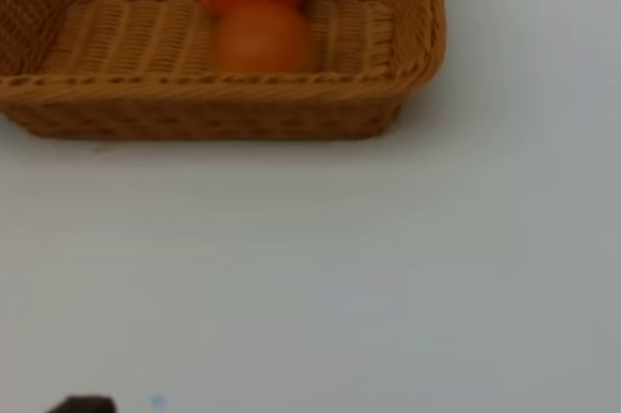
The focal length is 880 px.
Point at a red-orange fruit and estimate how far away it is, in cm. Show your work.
Location: (265, 38)
Edges: (214, 36), (311, 36)
Size in pixels = 311 - 214 = 97 px
Actual size ≈ 6.0 cm
Depth = focal length × actual size / size in pixels = 880 × 6.0 / 97 = 54.4 cm
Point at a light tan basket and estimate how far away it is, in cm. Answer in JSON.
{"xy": [113, 35], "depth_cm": 62.1}
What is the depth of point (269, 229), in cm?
50.4
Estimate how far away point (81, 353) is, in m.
0.45
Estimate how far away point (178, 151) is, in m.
0.55
